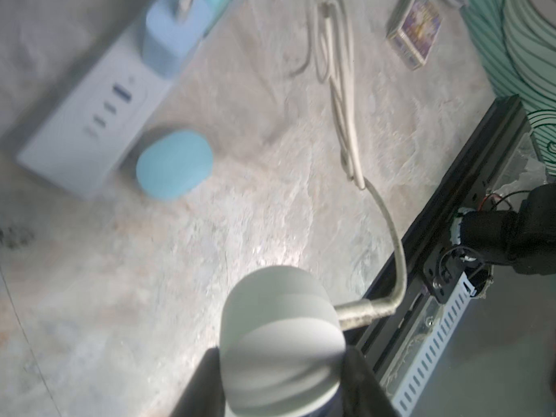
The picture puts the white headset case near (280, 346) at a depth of 7.6 centimetres.
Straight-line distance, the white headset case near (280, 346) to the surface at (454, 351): 42.4 centimetres.
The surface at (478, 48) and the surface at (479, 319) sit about 44.9 centimetres from each other.
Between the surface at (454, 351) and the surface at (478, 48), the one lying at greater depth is the surface at (478, 48).
